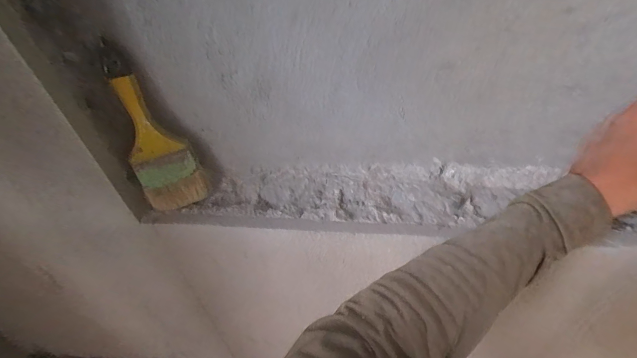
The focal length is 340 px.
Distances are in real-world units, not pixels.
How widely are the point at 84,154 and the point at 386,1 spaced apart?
1.183 feet

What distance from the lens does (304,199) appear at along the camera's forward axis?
0.456 metres

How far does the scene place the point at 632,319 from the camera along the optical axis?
465mm

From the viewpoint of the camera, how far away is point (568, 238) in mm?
278

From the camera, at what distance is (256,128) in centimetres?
43.2

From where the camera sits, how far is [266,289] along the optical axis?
0.560m

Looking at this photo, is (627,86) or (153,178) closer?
(627,86)

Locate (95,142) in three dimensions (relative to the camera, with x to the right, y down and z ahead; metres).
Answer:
(-0.261, -0.043, 0.393)

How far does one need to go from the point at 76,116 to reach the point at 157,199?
13.9 centimetres

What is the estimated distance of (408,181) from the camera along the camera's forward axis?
452mm

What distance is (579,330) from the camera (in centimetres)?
50.8

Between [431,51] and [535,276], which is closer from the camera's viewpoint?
[535,276]

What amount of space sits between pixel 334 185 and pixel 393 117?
122 millimetres

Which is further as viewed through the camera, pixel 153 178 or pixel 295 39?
pixel 153 178

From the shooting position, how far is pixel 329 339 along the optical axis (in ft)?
0.902

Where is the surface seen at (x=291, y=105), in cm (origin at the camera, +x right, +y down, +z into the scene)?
(-3.2, -8.9, 40.6)

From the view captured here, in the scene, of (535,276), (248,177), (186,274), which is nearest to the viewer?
(535,276)

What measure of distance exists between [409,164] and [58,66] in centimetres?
40.3

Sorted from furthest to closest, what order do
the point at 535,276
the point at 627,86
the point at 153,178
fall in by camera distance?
the point at 153,178 > the point at 627,86 > the point at 535,276

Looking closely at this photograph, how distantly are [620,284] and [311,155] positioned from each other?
41.9cm

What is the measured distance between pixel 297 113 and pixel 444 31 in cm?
18.2

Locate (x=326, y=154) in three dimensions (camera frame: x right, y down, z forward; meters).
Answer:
(0.010, -0.033, 0.453)

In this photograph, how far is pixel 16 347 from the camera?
0.940m
